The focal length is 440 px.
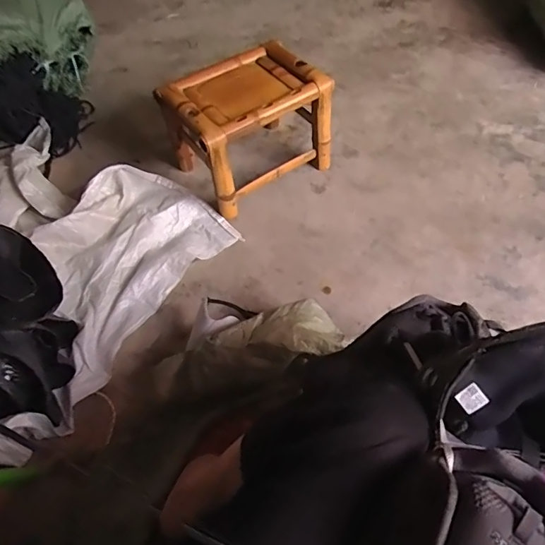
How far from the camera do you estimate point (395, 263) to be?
1.033 m

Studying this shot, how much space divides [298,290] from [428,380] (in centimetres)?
58.8

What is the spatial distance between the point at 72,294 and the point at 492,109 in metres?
1.322

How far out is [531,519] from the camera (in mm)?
291

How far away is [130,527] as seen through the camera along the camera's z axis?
2.181 feet

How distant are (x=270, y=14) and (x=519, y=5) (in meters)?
1.028

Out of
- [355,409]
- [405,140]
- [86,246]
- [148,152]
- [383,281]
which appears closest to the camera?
[355,409]

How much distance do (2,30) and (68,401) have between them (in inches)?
43.70

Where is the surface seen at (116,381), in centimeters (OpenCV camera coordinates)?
(-32.5, 22.8, 91.6)

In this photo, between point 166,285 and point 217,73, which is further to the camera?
point 217,73

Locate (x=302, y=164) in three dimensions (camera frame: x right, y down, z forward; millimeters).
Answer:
(84, -300, 1221)

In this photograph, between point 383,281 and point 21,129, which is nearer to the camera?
point 383,281

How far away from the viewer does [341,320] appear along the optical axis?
957 mm

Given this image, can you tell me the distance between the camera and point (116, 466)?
2.507 feet

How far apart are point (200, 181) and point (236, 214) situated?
0.722ft

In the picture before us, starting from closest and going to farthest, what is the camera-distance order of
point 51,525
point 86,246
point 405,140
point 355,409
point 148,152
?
point 355,409, point 51,525, point 86,246, point 405,140, point 148,152

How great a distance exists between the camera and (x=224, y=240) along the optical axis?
111.9 cm

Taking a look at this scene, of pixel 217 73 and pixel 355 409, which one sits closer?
pixel 355 409

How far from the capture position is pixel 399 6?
1.824 meters

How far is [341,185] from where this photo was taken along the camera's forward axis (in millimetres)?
1232

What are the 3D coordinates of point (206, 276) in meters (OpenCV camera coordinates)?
(-0.158, 0.009, 1.047)

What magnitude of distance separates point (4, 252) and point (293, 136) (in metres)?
0.903

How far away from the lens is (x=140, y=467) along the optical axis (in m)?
0.761
